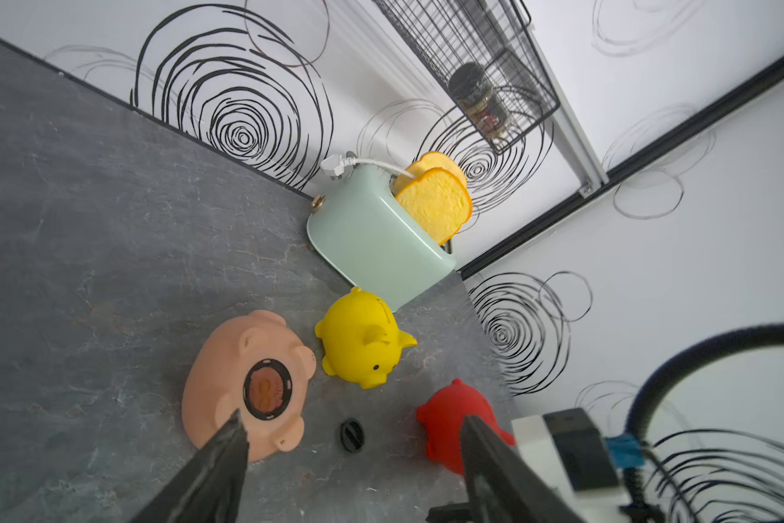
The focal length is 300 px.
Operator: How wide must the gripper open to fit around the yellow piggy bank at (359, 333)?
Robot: Width-wise, the yellow piggy bank at (359, 333) comes in at 10.9 centimeters.
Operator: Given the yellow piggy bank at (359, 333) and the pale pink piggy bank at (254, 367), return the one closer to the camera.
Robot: Between the yellow piggy bank at (359, 333) and the pale pink piggy bank at (254, 367), the one that comes first in depth is the pale pink piggy bank.
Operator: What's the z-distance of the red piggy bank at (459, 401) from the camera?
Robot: From the lens, the red piggy bank at (459, 401) is about 44.6 centimeters away.
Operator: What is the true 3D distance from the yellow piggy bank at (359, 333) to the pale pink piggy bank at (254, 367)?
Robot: Straight-line distance, the yellow piggy bank at (359, 333) to the pale pink piggy bank at (254, 367): 15.4 centimeters.
